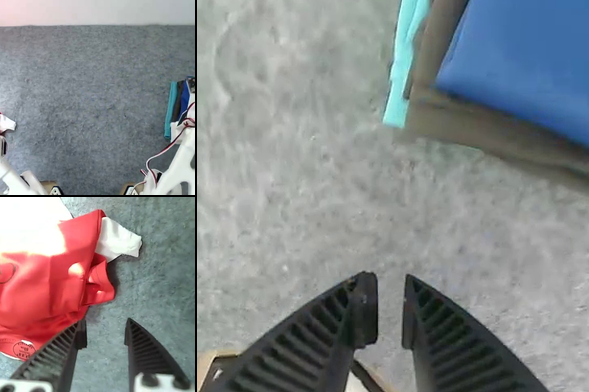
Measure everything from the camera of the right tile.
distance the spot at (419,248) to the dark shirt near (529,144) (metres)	0.084
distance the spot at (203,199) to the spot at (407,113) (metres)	0.112
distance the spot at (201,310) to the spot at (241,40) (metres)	0.133
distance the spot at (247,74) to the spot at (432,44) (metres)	0.091
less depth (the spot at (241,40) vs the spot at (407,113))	spot at (407,113)
